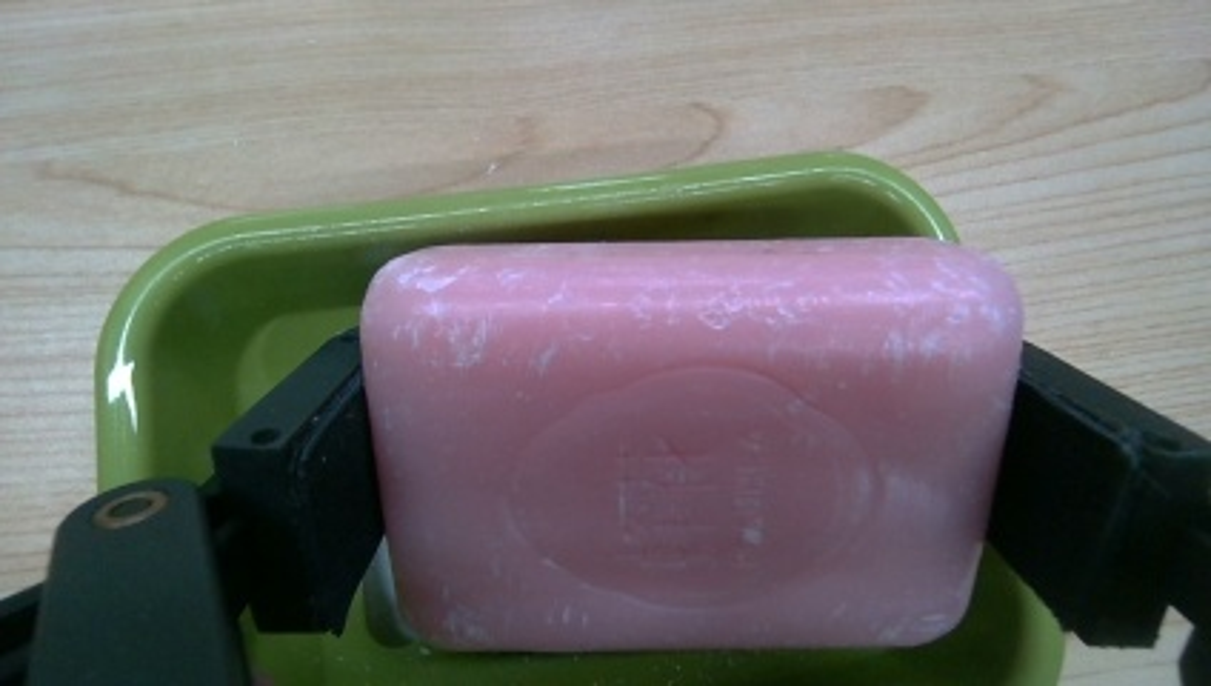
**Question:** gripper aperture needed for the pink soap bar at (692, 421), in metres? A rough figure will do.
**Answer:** Maybe 0.05 metres.

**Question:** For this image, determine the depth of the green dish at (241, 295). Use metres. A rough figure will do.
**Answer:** That's 0.09 metres.

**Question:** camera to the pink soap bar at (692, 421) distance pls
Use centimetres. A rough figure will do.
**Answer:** Somewhere near 7 centimetres.

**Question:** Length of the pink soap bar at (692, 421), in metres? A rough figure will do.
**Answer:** It comes to about 0.07 metres.

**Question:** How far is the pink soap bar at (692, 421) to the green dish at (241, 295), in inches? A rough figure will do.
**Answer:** Estimated: 3 inches.

